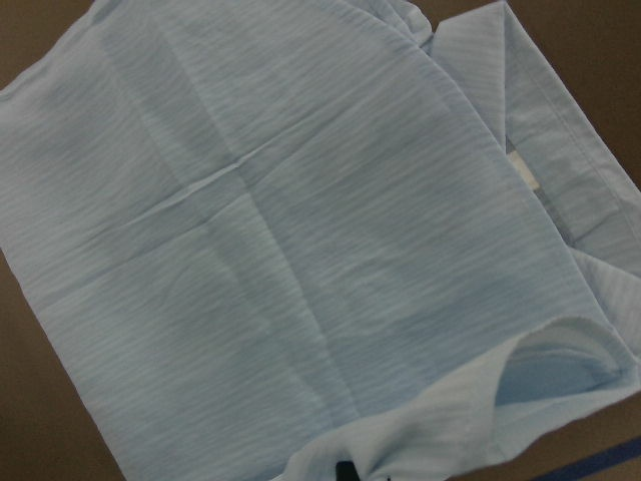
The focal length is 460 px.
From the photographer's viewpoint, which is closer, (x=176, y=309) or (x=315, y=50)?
(x=315, y=50)

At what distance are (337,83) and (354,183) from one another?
0.211 feet

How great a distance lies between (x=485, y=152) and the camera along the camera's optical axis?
27.4 centimetres

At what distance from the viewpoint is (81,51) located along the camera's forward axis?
33.4 centimetres

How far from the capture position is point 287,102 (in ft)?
0.984

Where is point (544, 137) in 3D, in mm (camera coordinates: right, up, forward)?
(128, 58, 267)

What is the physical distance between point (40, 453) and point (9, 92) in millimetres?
279

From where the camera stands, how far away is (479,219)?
0.277m

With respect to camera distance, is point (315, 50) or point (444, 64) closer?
point (444, 64)

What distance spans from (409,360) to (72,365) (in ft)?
0.820

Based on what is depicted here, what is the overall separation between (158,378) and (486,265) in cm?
23.6

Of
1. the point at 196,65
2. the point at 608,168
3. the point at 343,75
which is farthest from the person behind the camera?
the point at 196,65

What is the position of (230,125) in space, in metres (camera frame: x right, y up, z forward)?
(-0.061, 0.076, 0.310)

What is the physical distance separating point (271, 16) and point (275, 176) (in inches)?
4.08

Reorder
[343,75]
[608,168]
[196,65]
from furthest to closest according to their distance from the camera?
[196,65] > [343,75] > [608,168]

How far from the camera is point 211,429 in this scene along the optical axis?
0.319m

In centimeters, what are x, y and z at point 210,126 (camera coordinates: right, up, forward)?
(-7.5, 7.6, 31.3)

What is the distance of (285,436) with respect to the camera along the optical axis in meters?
0.306

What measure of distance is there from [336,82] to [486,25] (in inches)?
3.65

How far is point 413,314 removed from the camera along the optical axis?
0.285 meters

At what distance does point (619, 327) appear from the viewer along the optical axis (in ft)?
0.845

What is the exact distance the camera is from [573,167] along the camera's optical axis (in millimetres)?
264
